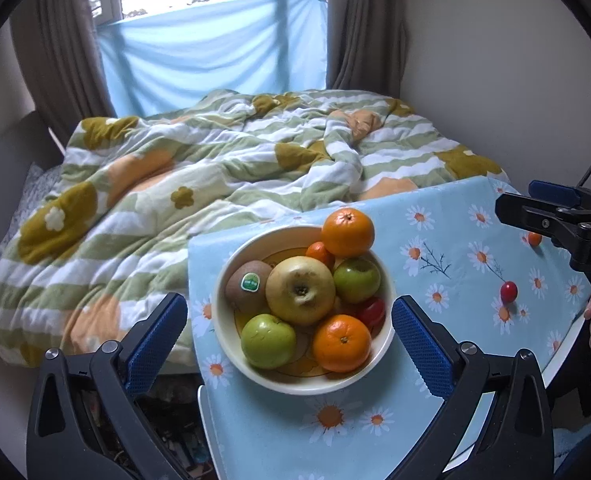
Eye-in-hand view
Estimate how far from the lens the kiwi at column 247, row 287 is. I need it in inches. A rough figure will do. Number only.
10

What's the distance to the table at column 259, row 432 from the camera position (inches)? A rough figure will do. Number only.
7

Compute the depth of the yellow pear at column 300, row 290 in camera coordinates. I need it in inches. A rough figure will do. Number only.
9

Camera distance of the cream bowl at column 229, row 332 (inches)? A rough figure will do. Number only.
9

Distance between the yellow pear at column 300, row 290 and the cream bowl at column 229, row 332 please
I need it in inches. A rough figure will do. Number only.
4

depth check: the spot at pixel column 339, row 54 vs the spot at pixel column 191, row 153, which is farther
spot at pixel column 339, row 54

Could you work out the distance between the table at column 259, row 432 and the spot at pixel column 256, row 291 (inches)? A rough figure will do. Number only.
6

